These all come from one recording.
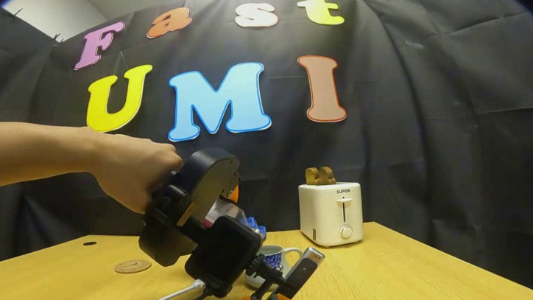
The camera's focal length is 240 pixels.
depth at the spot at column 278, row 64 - 84.3 centimetres.
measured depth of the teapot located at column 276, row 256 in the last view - 33.2 centimetres.
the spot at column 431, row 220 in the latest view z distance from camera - 60.6 centimetres.
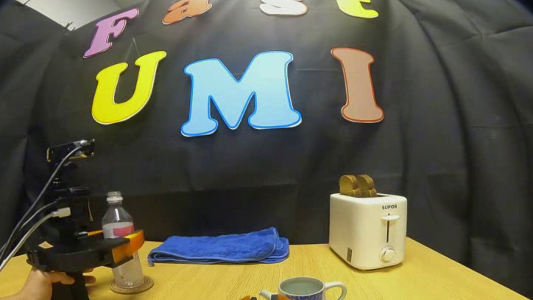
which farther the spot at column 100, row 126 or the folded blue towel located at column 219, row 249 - The spot at column 100, row 126.
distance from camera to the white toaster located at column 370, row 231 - 39.2 centimetres.
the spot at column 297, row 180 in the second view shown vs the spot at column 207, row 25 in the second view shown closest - The spot at column 297, row 180 in the second view shown.
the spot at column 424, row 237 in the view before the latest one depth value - 60.6 centimetres.
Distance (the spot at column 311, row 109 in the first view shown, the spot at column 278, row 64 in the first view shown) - 23.3 centimetres.
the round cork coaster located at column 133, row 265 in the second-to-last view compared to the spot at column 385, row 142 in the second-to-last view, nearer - The round cork coaster located at column 133, row 265 in the second-to-last view.
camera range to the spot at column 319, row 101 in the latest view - 68.7 centimetres.
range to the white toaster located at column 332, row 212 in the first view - 51.1 centimetres.
